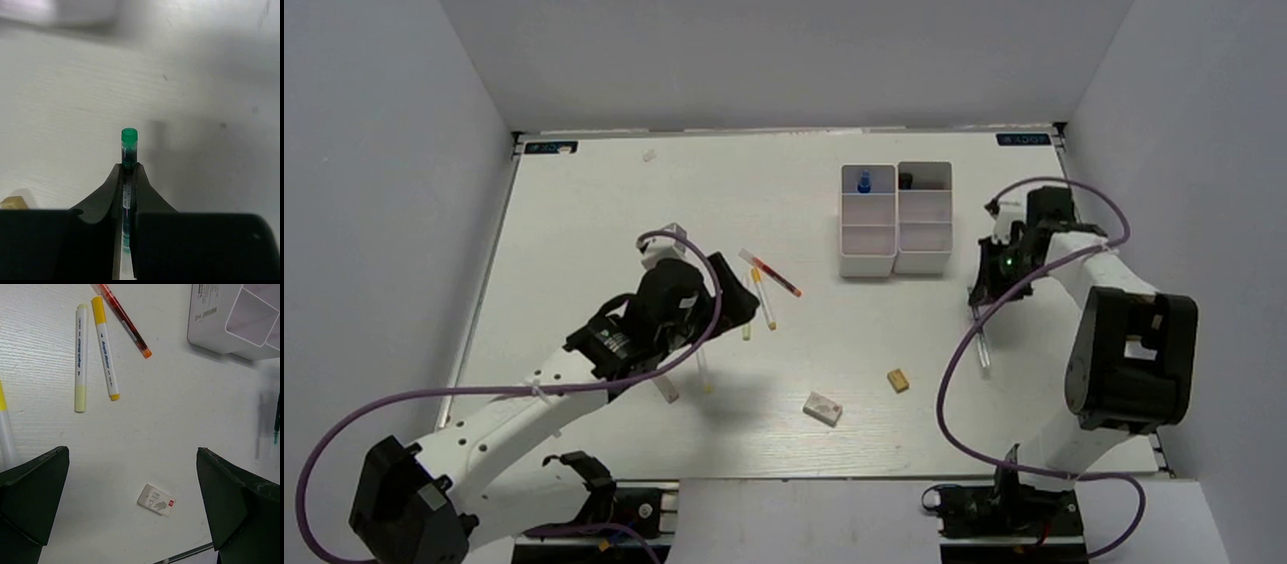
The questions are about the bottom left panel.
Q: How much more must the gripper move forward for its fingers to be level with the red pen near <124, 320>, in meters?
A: 0.206 m
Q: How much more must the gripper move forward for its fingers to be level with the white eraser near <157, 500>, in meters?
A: 0.045 m
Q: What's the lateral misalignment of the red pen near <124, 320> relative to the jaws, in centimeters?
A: 1.5 cm left
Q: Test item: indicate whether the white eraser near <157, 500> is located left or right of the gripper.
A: right
